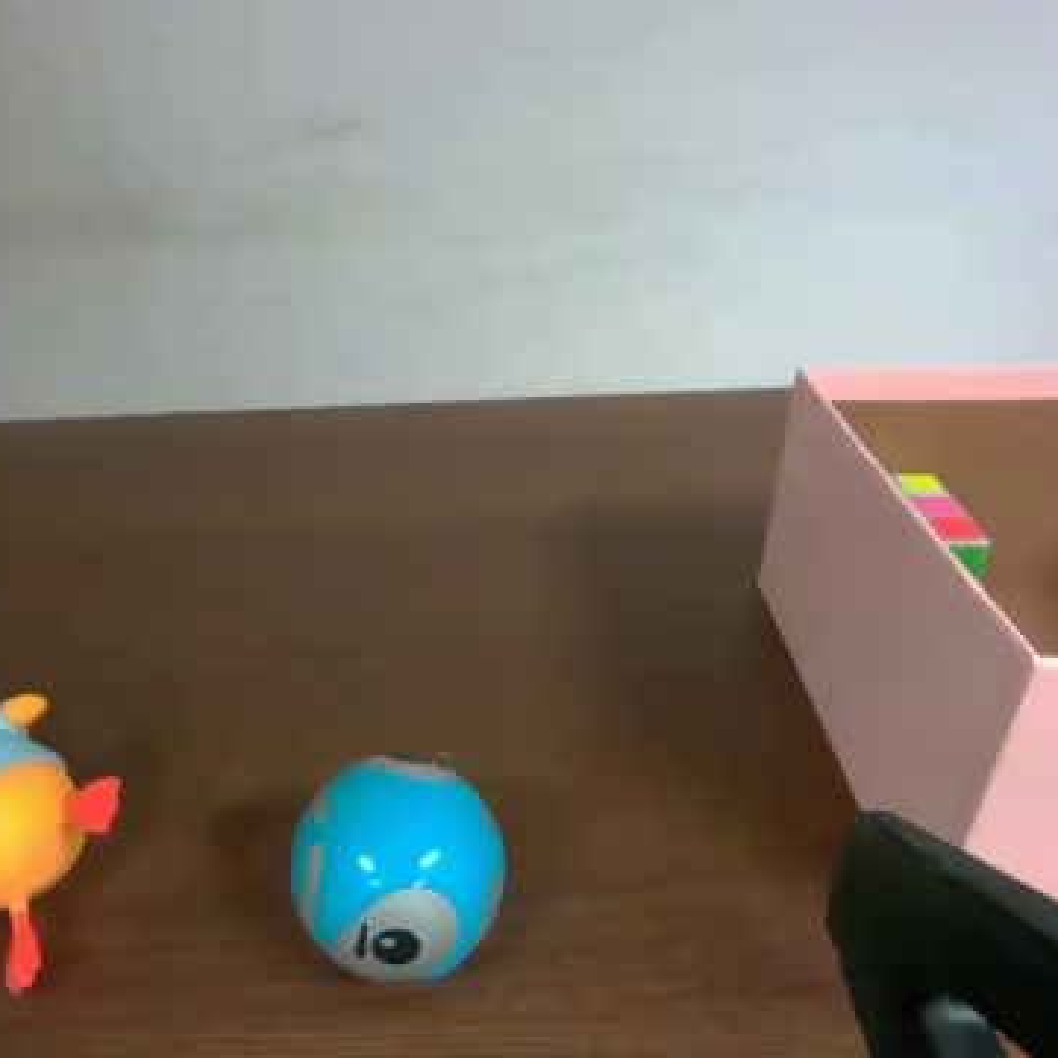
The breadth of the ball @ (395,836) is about 6 centimetres.
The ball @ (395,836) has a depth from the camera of 24 centimetres.
